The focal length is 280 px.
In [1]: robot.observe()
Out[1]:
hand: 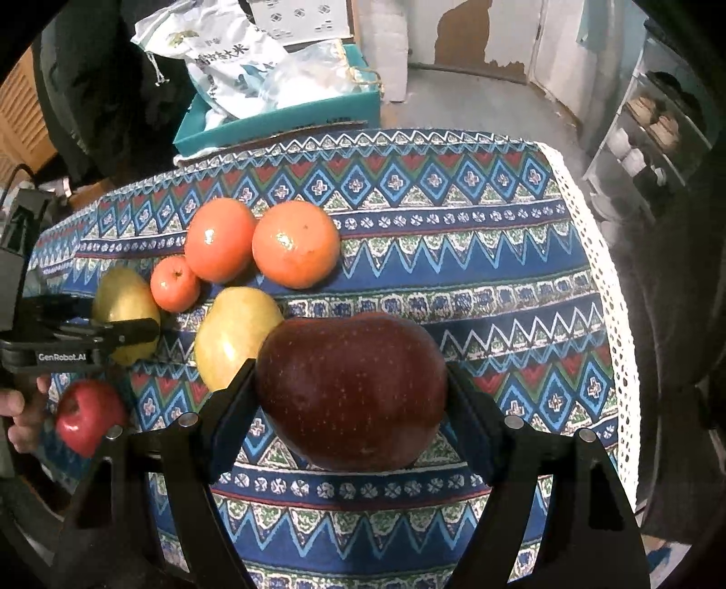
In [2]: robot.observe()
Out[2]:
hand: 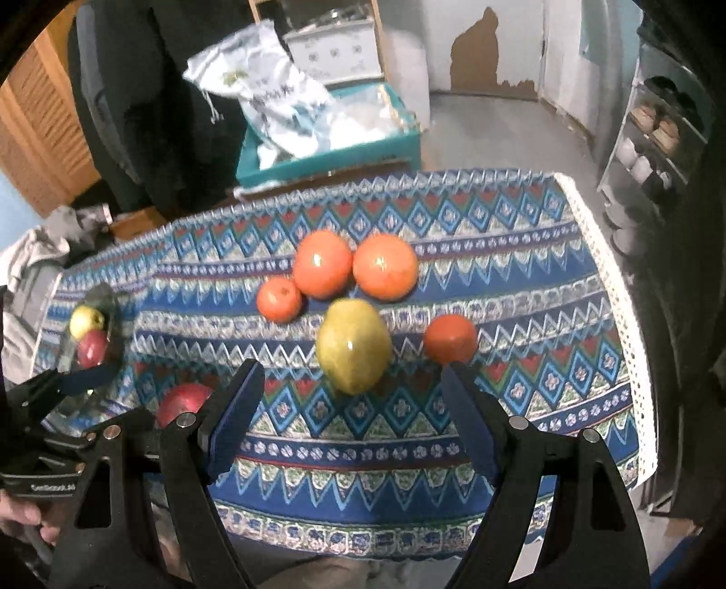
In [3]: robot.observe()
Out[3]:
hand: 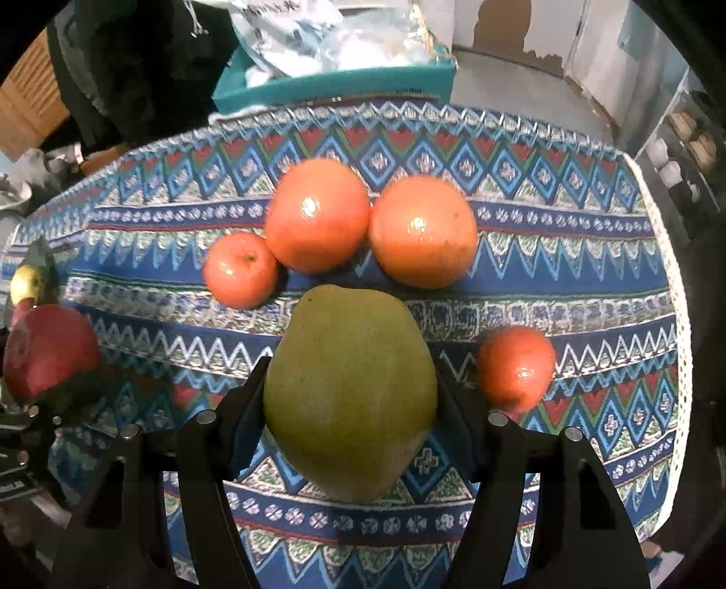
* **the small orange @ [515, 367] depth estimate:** 11.7 cm.
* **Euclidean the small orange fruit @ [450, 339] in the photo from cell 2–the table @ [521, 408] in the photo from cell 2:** 9.7 cm.
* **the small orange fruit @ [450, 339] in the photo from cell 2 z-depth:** 21.4 cm.
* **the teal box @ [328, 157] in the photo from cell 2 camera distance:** 45.1 cm.
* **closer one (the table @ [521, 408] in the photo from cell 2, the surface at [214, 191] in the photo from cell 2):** The table @ [521, 408] in the photo from cell 2.
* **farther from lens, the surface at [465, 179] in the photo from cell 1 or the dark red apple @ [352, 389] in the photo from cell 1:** The surface at [465, 179] in the photo from cell 1.
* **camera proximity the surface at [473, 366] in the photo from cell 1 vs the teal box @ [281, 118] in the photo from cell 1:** The surface at [473, 366] in the photo from cell 1.
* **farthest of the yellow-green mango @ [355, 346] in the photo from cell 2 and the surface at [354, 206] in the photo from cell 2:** The surface at [354, 206] in the photo from cell 2.
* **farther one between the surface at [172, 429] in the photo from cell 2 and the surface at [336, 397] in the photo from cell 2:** The surface at [336, 397] in the photo from cell 2.
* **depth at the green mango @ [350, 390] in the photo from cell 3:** 7.7 cm.
